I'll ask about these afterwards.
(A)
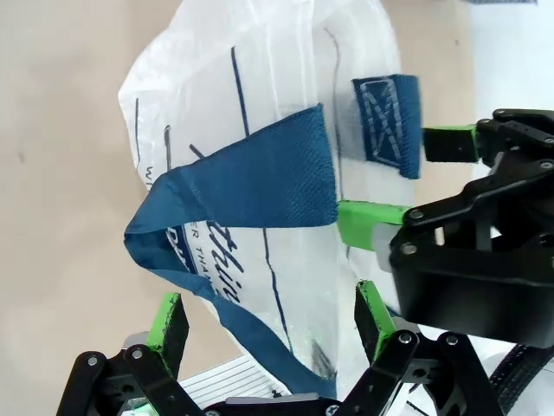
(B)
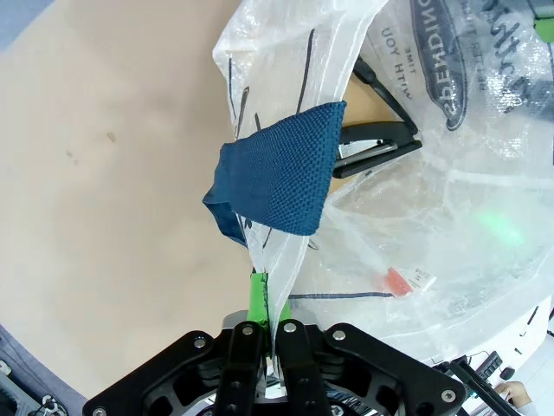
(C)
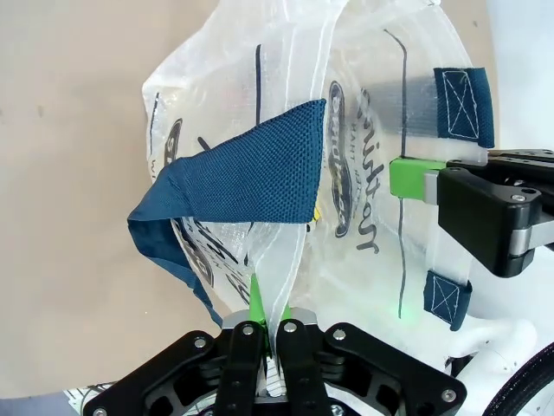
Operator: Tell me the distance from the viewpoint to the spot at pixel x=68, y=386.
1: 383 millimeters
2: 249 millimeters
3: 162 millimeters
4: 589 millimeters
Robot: 1
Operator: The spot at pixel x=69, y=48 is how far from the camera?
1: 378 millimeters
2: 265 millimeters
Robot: 2
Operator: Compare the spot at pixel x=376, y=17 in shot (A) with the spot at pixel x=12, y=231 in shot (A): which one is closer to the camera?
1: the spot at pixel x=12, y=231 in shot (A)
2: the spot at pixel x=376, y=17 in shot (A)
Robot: 2
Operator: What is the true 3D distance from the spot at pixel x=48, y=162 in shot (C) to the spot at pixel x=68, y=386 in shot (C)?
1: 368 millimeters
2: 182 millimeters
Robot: 1
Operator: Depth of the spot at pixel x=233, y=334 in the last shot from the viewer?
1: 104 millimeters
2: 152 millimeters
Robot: 1
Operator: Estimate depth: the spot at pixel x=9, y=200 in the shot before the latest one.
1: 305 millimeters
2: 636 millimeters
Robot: 1
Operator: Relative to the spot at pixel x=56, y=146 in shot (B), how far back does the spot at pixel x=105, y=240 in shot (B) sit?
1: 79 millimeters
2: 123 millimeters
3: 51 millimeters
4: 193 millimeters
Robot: 3
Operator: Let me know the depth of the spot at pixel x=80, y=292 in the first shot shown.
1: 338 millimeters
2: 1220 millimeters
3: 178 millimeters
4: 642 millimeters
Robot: 1
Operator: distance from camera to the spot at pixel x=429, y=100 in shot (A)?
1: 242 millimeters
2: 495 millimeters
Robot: 2
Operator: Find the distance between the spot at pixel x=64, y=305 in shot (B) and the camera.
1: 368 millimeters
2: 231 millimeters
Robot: 1
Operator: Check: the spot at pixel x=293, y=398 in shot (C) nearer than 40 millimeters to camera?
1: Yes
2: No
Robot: 2
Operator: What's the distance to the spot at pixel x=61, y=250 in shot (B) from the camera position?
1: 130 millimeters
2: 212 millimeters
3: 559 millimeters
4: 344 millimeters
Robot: 4
